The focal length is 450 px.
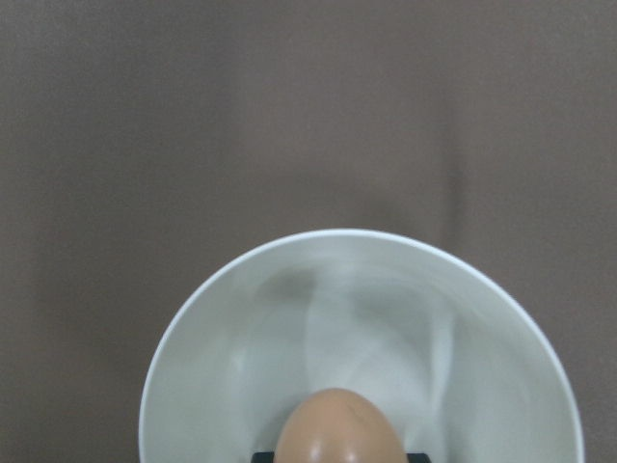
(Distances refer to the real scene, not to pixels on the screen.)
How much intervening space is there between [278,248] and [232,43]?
94mm

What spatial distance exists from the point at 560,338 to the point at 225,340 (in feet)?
0.392

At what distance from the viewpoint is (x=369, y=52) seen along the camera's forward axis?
0.167 m

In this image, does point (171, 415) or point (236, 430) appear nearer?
point (171, 415)

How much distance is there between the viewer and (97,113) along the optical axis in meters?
0.182

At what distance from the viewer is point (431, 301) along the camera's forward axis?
0.159 metres

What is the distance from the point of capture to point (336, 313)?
168 mm

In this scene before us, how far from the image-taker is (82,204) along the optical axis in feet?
0.601

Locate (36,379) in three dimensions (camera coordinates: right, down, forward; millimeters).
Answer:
(-114, 61, 186)

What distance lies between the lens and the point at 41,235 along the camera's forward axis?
0.609ft

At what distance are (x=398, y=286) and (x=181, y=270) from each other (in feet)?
0.277

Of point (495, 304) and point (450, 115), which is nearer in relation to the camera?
point (495, 304)

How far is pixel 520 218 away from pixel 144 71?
0.155m

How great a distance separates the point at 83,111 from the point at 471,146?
0.504ft

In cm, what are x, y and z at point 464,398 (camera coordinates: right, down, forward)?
(5.5, 5.9, 16.0)

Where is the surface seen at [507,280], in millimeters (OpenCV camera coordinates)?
(71, 17, 161)

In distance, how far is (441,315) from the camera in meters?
0.160

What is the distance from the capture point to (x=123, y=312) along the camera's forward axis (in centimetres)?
18.1

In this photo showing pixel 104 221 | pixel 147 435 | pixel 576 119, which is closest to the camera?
pixel 147 435

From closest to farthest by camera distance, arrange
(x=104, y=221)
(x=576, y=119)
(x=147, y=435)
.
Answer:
(x=147, y=435) < (x=576, y=119) < (x=104, y=221)

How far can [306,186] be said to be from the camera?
0.171 m

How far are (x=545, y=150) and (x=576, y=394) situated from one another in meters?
0.087

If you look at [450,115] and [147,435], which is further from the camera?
[450,115]
